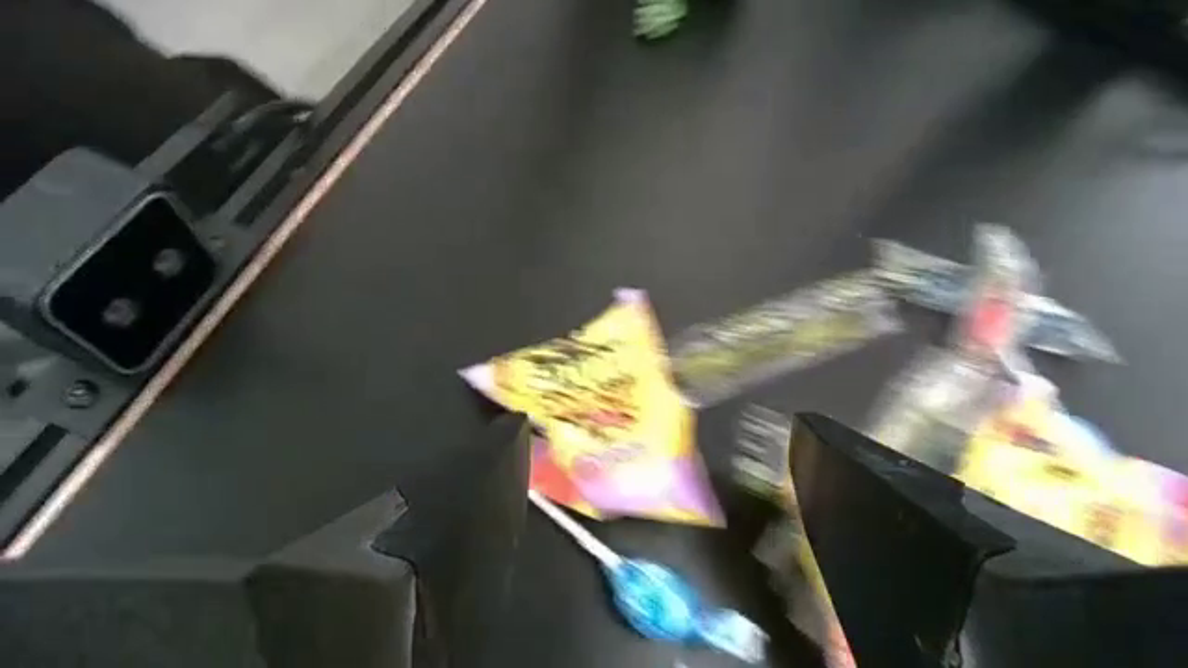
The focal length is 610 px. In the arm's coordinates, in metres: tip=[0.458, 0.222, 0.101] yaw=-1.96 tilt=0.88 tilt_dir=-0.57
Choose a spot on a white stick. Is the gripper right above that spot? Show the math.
White stick: pixel (576, 529)
Spot straight below the gripper: (575, 531)
Offset right in the image ≈ 0.001 m
Offset up in the image ≈ 0.000 m
Image right, in the arm's axes = (cos(yaw), sin(yaw)) = (cos(-1.96), sin(-1.96)) = (-0.379, -0.925)
Image up, in the arm's axes = (-sin(yaw), cos(yaw)) = (0.925, -0.379)
Move = offset right · image right + offset up · image up = 0.001 · (-0.379, -0.925) + 0.000 · (0.925, -0.379) = (0.000, -0.001) m
New position = tip + move = (0.458, 0.222) + (0.000, -0.001) = (0.458, 0.221) m
Length of the move = √(0.000² + (-0.001)²) = 0.001 m
Lined up (within 0.02 m)? 0.001 < 0.02, so yes
